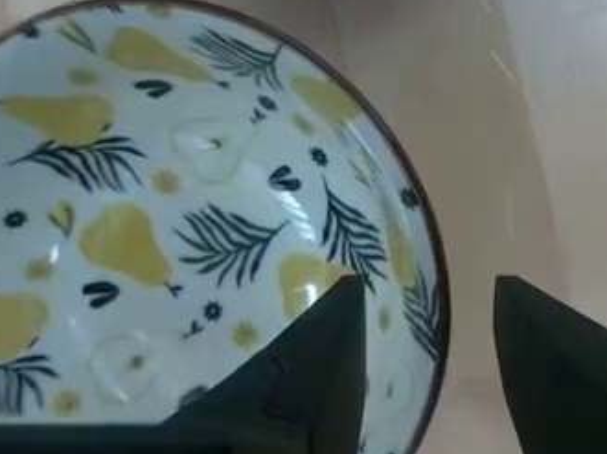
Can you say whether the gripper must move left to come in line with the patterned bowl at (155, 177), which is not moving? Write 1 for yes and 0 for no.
1
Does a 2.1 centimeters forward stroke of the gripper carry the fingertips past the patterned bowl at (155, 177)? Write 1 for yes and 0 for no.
0
